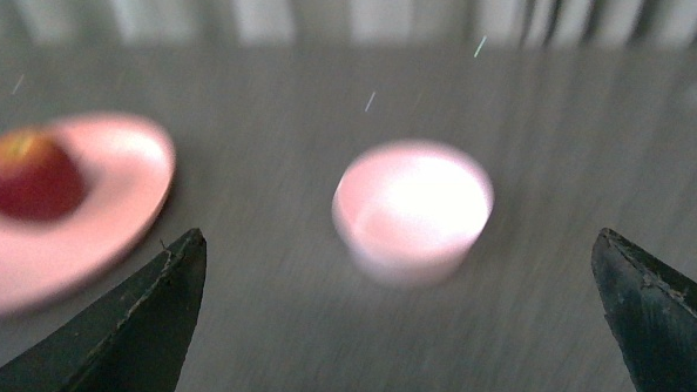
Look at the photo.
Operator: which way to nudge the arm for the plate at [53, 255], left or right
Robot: left
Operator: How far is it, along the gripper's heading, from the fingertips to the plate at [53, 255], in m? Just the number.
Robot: 0.193
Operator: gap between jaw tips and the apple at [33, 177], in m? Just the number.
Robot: 0.396
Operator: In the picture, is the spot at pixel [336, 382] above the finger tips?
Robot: no
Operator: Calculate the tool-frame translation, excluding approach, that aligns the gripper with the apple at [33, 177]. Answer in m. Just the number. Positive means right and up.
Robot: [-0.279, -0.151]
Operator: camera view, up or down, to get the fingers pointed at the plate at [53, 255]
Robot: down
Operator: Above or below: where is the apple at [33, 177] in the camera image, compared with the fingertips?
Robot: above
